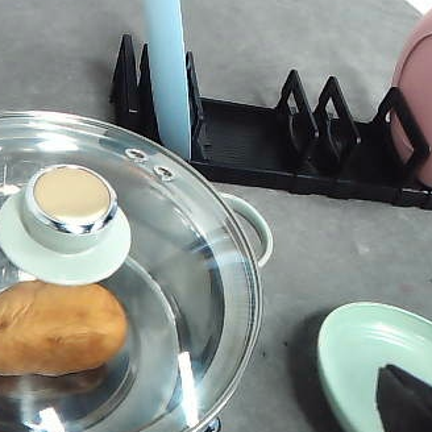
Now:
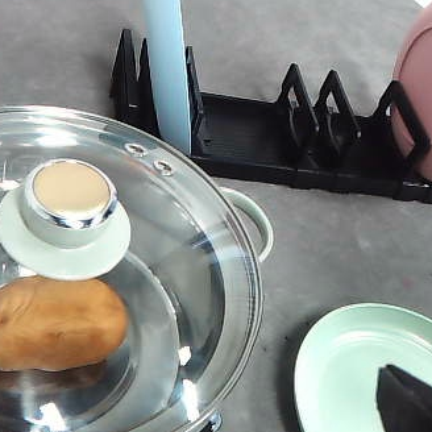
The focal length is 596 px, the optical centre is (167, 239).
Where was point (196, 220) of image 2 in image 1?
[196, 226]
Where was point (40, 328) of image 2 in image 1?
[39, 333]
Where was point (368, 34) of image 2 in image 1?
[367, 41]
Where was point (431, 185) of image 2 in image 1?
[430, 191]
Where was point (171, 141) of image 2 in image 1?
[172, 147]
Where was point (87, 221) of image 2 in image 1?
[88, 227]
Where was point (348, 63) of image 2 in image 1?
[348, 70]
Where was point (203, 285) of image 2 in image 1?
[203, 290]
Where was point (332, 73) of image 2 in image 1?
[332, 79]
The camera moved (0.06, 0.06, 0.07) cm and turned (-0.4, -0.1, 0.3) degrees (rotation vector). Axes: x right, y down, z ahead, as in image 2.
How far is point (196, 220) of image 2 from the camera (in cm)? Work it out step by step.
Match in image 1: (196, 226)
Lens distortion: small
With the camera's turn undone = (196, 226) rotated by (0.4, 0.1, -0.3) degrees = (197, 222)
Disparity in y = 222 - 220 = 2 px, too small to triangulate
Depth: about 39.7 cm
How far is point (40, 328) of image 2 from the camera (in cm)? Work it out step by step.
Match in image 1: (39, 333)
Lens distortion: small
With the camera's turn undone = (39, 333) rotated by (0.4, 0.1, -0.3) degrees = (41, 329)
Disparity in x = 41 - 40 = 1 px, too small to triangulate
Depth: about 35.7 cm
